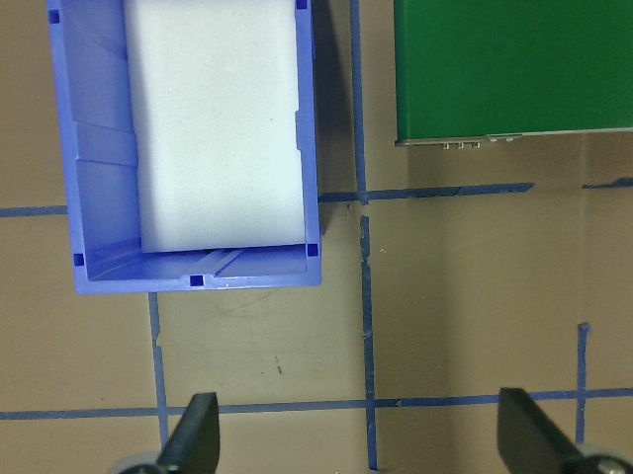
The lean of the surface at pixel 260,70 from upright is 89°.
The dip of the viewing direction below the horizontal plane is 83°.
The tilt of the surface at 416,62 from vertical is 88°.
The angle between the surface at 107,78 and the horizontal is 88°.
